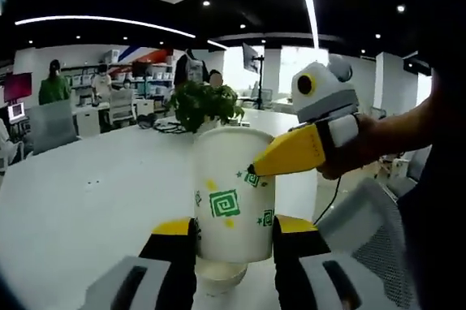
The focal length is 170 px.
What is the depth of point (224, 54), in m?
5.701
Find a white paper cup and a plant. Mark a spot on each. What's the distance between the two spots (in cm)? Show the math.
White paper cup: pixel (233, 199), depth: about 9.0 cm
Plant: pixel (197, 101), depth: about 74.7 cm
Gap across the image: about 24.6 cm
Depth gap = 74.7 - 9.0 = 65.7 cm
Total distance = sqrt(gap across the image^2 + depth gap^2) = sqrt(24.6^2 + 65.7^2) = 70.2 cm
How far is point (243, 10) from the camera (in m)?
3.320
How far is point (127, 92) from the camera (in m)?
2.547
